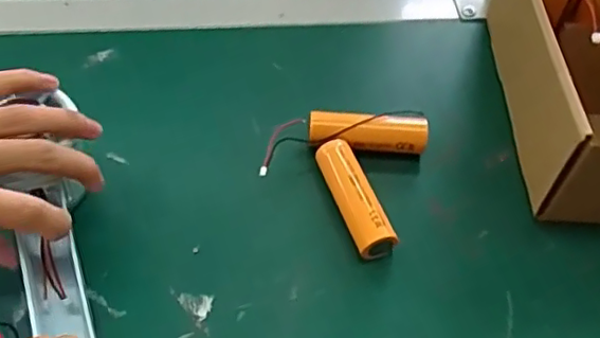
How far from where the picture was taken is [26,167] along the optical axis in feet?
0.96

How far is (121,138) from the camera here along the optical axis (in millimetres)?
393

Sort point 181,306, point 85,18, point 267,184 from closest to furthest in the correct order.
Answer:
point 181,306 → point 267,184 → point 85,18

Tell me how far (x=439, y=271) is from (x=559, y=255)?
2.75 inches

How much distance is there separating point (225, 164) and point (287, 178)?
45 millimetres

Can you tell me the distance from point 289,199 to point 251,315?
7.1 cm

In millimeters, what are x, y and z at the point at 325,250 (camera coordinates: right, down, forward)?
(14, 45, 344)

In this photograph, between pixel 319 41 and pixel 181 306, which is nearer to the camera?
pixel 181 306

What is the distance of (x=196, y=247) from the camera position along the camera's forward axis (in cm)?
34.5

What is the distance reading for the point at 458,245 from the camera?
35.3cm

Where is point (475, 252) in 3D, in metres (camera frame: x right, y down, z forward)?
(0.099, 0.047, 0.350)

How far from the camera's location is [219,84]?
42.5 cm

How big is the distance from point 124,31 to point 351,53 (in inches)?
6.53

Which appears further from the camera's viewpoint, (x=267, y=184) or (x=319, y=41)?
(x=319, y=41)

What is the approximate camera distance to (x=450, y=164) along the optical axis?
385mm

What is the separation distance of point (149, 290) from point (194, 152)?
100mm

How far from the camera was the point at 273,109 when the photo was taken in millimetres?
413

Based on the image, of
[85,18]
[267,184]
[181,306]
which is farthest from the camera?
[85,18]

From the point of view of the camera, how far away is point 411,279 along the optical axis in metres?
0.34

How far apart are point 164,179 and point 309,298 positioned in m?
0.12

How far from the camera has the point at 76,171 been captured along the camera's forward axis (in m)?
0.31

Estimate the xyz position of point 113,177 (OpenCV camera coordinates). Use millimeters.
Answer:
(-114, 5, 379)

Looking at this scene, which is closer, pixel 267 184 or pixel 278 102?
pixel 267 184
